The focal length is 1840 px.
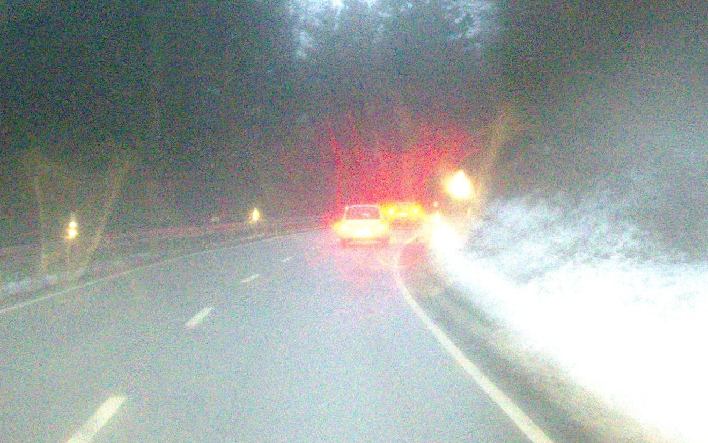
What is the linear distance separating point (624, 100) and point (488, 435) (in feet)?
105

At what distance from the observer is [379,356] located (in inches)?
760

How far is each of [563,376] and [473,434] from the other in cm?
380

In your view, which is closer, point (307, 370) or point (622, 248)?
point (307, 370)

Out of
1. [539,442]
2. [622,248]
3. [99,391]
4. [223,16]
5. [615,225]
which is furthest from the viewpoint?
[223,16]

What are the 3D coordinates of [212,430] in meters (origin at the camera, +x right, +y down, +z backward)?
(-0.95, 1.39, -12.31)

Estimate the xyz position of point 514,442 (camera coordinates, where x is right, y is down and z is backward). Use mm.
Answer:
(1046, 1430, -12011)

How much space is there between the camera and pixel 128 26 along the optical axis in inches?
2619

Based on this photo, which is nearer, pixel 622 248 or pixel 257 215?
pixel 622 248

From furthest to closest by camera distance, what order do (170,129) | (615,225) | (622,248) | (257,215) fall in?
(257,215) → (170,129) → (615,225) → (622,248)

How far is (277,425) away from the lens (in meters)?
12.6

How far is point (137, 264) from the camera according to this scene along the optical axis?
3850 cm

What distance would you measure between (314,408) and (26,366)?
13.9ft

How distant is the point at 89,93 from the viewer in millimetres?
60400

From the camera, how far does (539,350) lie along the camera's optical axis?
62.4 feet

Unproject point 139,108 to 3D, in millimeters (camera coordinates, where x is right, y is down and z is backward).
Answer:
(-7217, -3776, -61644)

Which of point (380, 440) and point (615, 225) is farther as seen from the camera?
point (615, 225)

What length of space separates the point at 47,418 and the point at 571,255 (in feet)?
68.4

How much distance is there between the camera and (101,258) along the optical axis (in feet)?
126

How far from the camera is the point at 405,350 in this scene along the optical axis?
1932 cm

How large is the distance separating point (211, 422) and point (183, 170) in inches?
2018

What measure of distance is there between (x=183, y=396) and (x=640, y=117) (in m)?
25.7

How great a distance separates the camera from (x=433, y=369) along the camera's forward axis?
1693 cm
